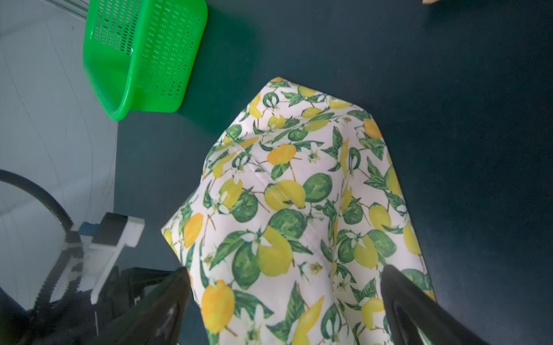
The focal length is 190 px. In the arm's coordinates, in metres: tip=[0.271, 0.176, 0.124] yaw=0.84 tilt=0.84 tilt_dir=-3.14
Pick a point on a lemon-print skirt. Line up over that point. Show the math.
Lemon-print skirt: pixel (287, 233)
Spot straight below the gripper: (288, 273)
Offset right in the picture ≈ -0.004 m
Offset up in the picture ≈ 0.017 m
Picture right, in the arm's axes = (cos(yaw), sin(yaw)) = (cos(0.84), sin(0.84)) = (0.667, 0.745)
Picture up, in the arm's axes = (-sin(yaw), cos(yaw)) = (-0.745, 0.667)
Move = offset right · picture right + offset up · picture up = -0.004 · (0.667, 0.745) + 0.017 · (-0.745, 0.667) = (-0.015, 0.008) m
Goal = tip + move = (0.271, 0.176) + (-0.015, 0.008) = (0.256, 0.184) m
Distance to move = √((-0.015)² + 0.008²) = 0.017 m
Lined up already (within 0.02 m)? 0.017 < 0.02, so yes
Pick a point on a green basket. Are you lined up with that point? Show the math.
Green basket: pixel (143, 36)
Spot straight below the gripper: (288, 273)
Offset right in the picture ≈ -0.232 m
Offset up in the picture ≈ 0.234 m
Picture right, in the arm's axes = (cos(yaw), sin(yaw)) = (cos(0.84), sin(0.84)) = (0.667, 0.745)
Picture up, in the arm's axes = (-sin(yaw), cos(yaw)) = (-0.745, 0.667)
Move = offset right · picture right + offset up · picture up = -0.232 · (0.667, 0.745) + 0.234 · (-0.745, 0.667) = (-0.329, -0.017) m
Goal = tip + move = (0.271, 0.176) + (-0.329, -0.017) = (-0.058, 0.159) m
Distance to move = √((-0.329)² + (-0.017)²) = 0.329 m
Lined up (within 0.02 m)? 0.329 ≥ 0.02, so no
